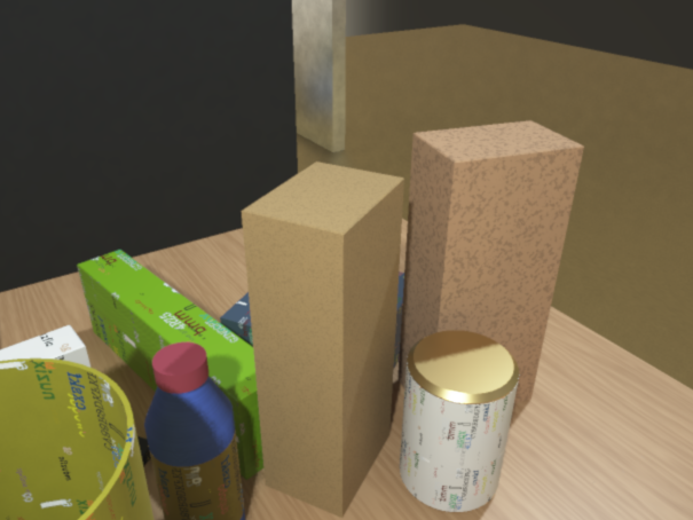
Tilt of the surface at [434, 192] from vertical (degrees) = 0
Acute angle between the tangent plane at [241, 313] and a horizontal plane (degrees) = 0
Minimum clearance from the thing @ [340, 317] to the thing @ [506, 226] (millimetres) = 34
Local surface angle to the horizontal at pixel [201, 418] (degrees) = 66
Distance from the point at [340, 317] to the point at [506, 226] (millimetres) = 154
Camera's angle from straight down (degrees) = 60
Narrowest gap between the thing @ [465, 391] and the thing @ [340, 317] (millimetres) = 18
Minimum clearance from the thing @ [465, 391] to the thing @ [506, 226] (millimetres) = 12
